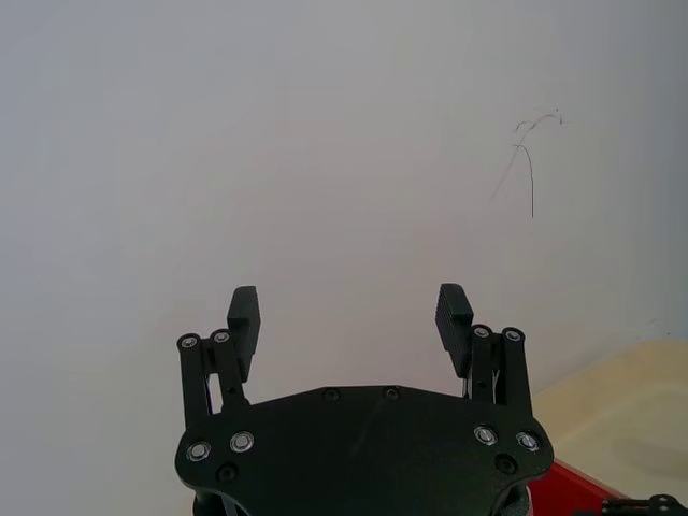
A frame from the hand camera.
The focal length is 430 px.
Depth estimate for the surface at (187, 498), please. Measure in inches. No need to be exact.
Answer: 17 inches.
Depth estimate for the surface at (432, 62), please. Measure in inches. No need to be exact.
Answer: 21 inches.
Depth estimate for the surface at (12, 393), please. Measure in inches. No need to be exact.
Answer: 15 inches.
Depth estimate for the surface at (486, 439), please. Measure in inches. No need to be exact.
Answer: 4 inches.
Depth estimate for the surface at (326, 147), please. Measure in inches. No need to be exact.
Answer: 19 inches.
Depth estimate for the surface at (225, 47), please. Measure in inches. No need to be exact.
Answer: 16 inches.
I want to know how far the surface at (32, 144) is from the camera. Measure in inches. No need to be exact.
Answer: 14 inches.
